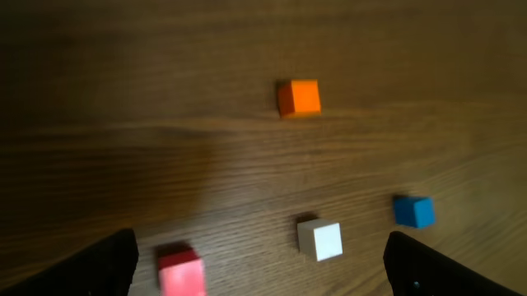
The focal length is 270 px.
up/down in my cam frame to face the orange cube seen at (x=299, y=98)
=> up
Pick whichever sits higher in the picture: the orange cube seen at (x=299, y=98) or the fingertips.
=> the orange cube seen at (x=299, y=98)
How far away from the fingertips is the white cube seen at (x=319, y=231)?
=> 5.2 in
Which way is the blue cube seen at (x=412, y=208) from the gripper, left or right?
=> right
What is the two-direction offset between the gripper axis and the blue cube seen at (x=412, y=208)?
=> right by 5.6 in / down by 3.7 in
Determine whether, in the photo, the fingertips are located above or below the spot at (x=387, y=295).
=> above
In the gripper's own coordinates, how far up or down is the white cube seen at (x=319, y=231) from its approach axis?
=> down by 3.2 in
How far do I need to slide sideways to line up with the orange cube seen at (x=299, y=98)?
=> right by 1.0 in
